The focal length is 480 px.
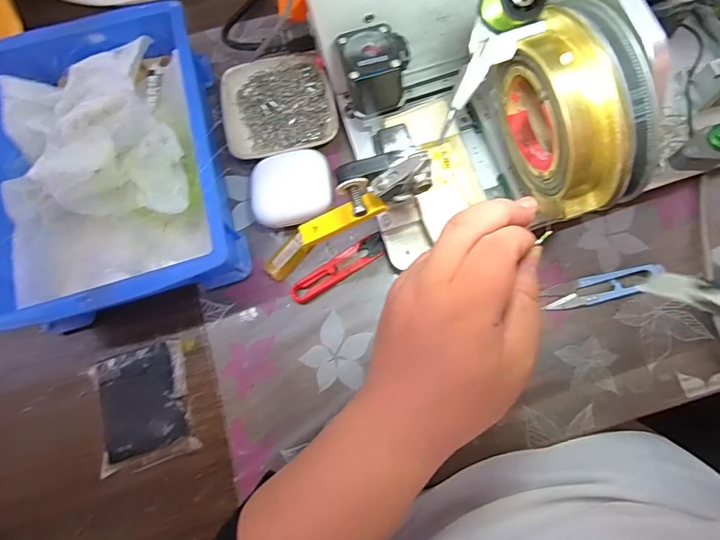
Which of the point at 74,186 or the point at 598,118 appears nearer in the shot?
the point at 598,118

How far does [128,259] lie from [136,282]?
0.233ft

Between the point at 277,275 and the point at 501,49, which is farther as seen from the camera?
the point at 277,275

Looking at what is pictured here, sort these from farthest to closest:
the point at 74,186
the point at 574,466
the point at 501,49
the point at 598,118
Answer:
1. the point at 74,186
2. the point at 574,466
3. the point at 501,49
4. the point at 598,118

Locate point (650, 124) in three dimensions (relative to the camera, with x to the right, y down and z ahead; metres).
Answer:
(0.143, -0.072, 0.216)

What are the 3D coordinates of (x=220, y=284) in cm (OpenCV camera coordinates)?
(-11.3, 0.9, 41.4)

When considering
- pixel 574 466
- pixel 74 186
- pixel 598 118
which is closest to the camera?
pixel 598 118

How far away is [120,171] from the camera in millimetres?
392

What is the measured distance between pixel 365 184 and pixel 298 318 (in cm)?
15.8

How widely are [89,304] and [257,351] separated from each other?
126 millimetres

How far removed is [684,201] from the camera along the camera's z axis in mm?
387

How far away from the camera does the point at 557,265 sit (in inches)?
15.62

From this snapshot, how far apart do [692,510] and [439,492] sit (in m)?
0.156

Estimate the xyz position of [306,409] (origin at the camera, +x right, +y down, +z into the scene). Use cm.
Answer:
(-3.9, 10.6, 39.7)

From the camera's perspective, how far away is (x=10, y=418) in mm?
428

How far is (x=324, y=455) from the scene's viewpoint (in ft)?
0.878

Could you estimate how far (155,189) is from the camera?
0.402 meters

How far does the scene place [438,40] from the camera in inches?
14.96

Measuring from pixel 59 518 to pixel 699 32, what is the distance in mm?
659

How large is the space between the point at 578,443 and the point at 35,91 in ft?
1.723

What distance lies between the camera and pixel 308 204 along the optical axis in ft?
1.334

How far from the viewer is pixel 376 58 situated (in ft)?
1.076

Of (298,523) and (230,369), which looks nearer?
(298,523)
